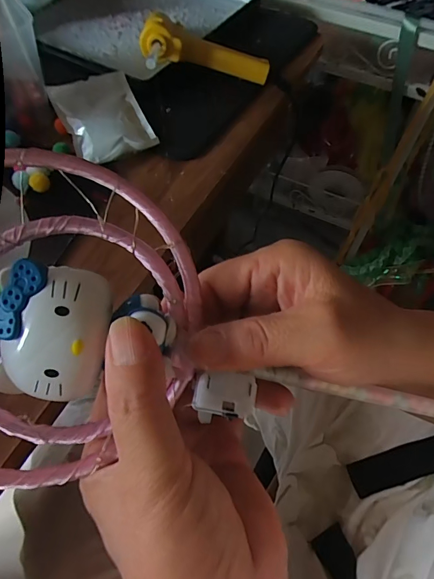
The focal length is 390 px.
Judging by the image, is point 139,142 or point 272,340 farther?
point 139,142

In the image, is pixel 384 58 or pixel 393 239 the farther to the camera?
pixel 393 239

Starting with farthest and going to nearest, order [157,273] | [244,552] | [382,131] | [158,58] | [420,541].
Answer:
[382,131] > [158,58] > [420,541] > [157,273] > [244,552]

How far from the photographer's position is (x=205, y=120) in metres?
0.377

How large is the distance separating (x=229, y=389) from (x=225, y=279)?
4.9 centimetres

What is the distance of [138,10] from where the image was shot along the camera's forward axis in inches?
19.24

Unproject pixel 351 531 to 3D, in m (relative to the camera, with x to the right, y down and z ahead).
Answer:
(0.123, 0.221, 0.359)

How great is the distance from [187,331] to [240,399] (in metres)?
0.037

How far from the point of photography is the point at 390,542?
0.330 meters

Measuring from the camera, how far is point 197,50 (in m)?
0.373

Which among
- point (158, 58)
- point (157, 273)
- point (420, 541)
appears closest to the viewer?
point (157, 273)

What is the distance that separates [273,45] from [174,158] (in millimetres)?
248

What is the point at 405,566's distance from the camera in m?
0.301

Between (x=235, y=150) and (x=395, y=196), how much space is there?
53.6cm

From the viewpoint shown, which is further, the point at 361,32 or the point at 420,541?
the point at 361,32

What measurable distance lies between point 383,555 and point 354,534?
37mm

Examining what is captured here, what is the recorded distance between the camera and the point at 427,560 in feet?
0.960

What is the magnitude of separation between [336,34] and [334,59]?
0.104 feet

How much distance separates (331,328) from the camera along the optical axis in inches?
6.09

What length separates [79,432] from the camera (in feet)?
0.532

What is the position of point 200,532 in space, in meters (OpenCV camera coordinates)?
(-0.006, 0.079, 0.128)

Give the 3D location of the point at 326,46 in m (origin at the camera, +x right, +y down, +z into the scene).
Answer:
(0.158, -0.352, 0.570)

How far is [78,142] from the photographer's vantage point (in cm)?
34.0
